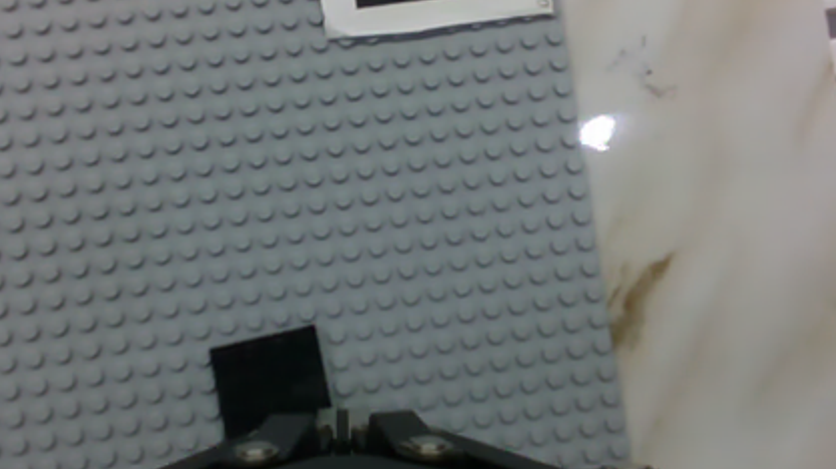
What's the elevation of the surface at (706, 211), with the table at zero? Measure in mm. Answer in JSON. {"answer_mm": 0}
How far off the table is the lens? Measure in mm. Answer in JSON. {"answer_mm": 271}
